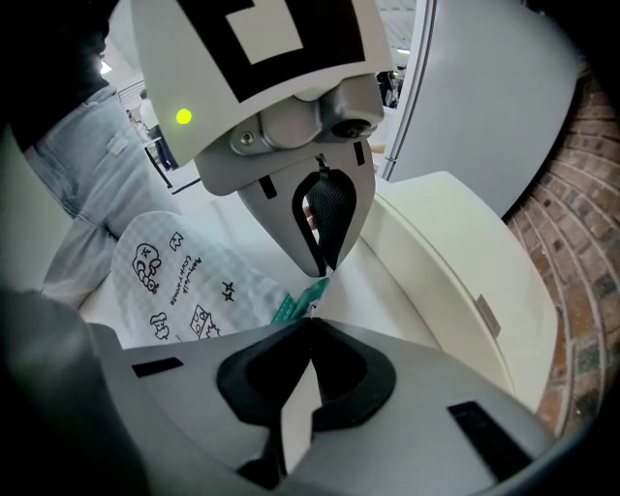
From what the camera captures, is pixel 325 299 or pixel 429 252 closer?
pixel 429 252

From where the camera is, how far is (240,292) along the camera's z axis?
0.348 ft

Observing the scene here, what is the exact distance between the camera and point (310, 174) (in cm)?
10.0

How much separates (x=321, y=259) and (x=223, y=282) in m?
0.086

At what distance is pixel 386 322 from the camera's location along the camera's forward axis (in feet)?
0.397

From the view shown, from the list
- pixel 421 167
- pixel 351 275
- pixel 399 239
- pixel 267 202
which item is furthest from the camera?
pixel 421 167

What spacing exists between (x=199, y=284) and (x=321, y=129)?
138 millimetres

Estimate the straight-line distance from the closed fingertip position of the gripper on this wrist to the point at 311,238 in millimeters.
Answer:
62

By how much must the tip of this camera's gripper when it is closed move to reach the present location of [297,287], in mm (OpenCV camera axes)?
(-7, -13, 32)

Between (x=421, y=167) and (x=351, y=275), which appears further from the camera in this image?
(x=421, y=167)

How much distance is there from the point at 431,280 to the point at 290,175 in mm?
141

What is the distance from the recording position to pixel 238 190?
0.295 feet

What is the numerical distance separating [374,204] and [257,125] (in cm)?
12.4

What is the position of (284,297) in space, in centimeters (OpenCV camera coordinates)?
(-2.2, 4.1, 11.0)

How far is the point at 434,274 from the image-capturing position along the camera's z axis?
3.90 inches

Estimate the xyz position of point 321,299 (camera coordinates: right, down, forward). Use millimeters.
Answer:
(9, 50, 132)

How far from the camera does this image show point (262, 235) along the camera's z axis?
177 mm

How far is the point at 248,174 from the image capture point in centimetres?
8.4

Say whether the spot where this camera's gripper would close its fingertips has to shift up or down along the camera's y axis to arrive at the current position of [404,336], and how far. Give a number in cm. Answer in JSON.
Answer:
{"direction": "down", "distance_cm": 3.2}

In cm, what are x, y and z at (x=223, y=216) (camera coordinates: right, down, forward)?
(-13.2, -4.5, 19.8)

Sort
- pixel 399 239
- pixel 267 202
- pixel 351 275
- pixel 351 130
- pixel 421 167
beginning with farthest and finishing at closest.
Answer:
pixel 421 167 > pixel 351 275 > pixel 399 239 > pixel 267 202 > pixel 351 130

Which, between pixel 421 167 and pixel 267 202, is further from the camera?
pixel 421 167

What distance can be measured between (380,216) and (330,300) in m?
0.096

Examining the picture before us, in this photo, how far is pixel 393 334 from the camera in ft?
0.372

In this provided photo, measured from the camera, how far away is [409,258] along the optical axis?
0.394 feet

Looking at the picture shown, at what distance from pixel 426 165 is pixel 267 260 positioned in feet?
2.184

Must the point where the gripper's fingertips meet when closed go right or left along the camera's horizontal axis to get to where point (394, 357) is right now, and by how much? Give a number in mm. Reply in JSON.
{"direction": "right", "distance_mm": 35}
